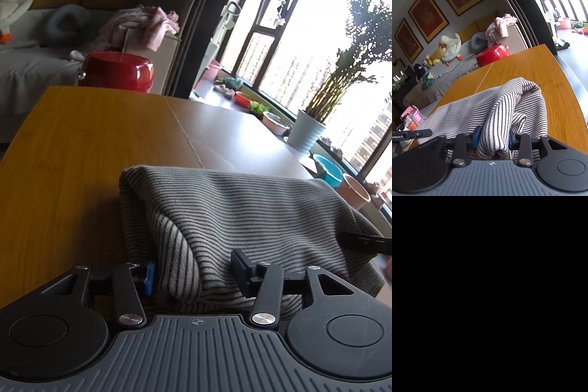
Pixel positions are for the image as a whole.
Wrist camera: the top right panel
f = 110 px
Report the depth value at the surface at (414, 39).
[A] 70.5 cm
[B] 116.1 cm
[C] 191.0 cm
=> C
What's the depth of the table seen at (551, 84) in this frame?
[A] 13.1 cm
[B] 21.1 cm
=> B
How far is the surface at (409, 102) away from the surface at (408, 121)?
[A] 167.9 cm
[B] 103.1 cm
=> A
